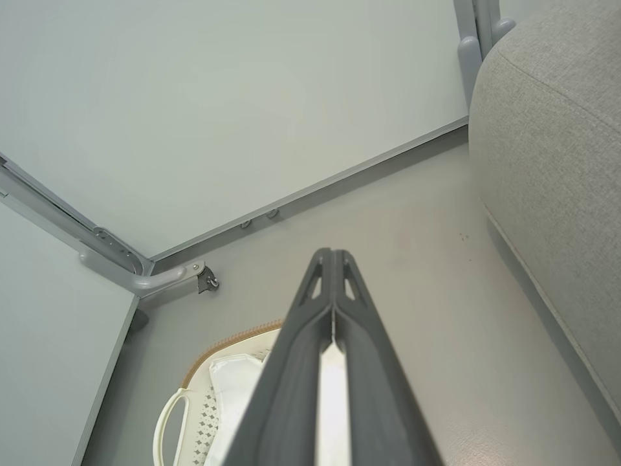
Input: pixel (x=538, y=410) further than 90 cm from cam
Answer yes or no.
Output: No
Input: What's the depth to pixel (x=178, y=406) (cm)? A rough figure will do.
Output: It's 65 cm away.
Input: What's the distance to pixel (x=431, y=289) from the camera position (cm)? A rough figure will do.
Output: Somewhere near 54 cm.
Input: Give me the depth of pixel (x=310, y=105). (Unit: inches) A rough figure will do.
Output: The depth is 25 in.
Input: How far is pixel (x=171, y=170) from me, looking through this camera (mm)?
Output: Roughly 740 mm.
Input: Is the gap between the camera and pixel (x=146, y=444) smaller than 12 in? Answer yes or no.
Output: No
